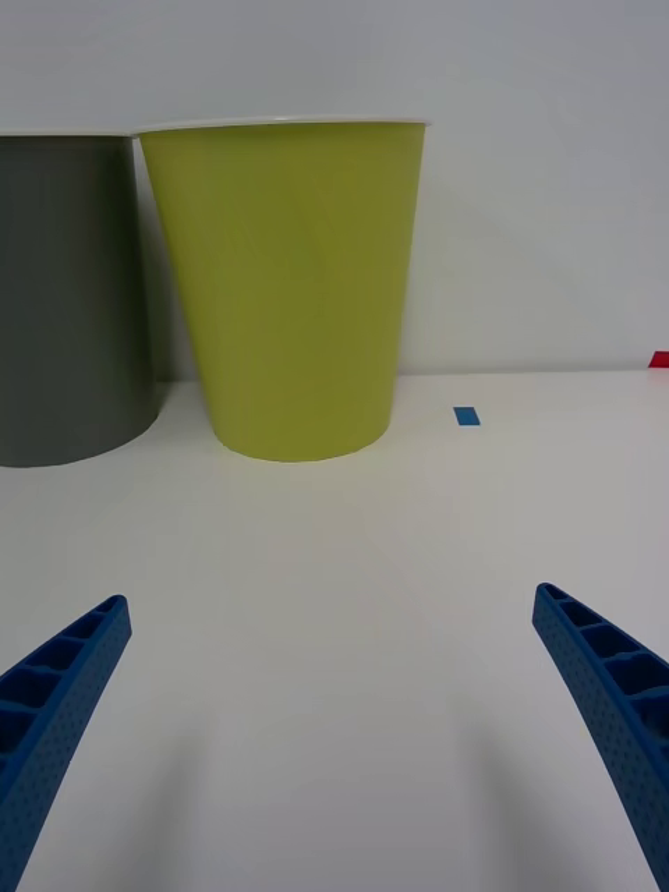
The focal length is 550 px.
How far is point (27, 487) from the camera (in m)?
0.405
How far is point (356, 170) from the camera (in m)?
0.322
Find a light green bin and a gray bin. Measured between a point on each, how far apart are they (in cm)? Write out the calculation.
Light green bin: at (290, 286), depth ≈ 35.3 cm
Gray bin: at (63, 300), depth ≈ 37.7 cm
Gap in the image plane ≈ 16.0 cm
Depth gap = 37.7 - 35.3 = 2.4 cm
Total distance = √(gap in the image plane² + depth gap²) = √(16.0² + 2.4²) = 16.2 cm
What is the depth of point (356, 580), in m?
0.309
